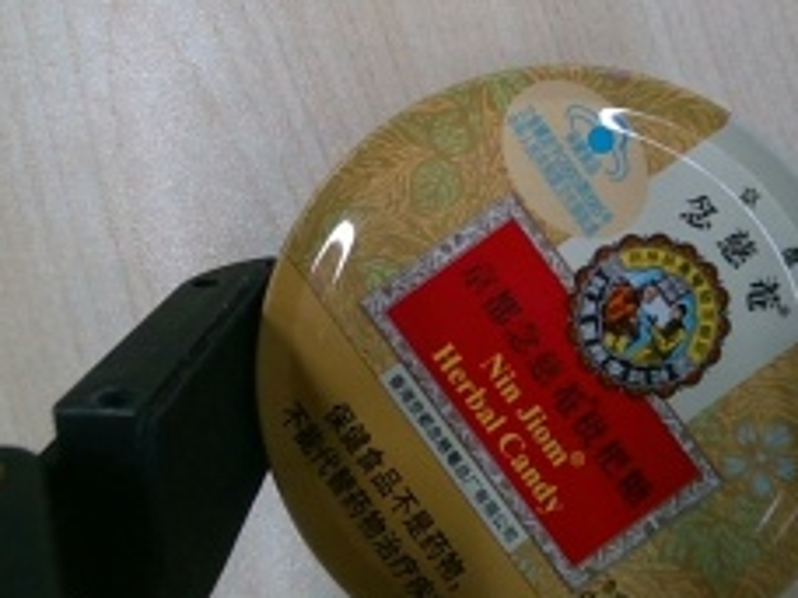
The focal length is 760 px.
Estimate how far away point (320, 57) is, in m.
0.110
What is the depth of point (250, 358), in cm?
8.2
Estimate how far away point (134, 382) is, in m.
0.065
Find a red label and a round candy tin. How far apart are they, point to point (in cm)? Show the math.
Red label: at (593, 459), depth ≈ 7.3 cm
Round candy tin: at (565, 330), depth ≈ 7.3 cm
Offset in the image plane ≈ 1.3 cm
Depth offset = 7.3 − 7.3 = 0.0 cm
Total distance = √(offset in the image plane² + depth offset²) = √(1.3² + 0.0²) = 1.3 cm
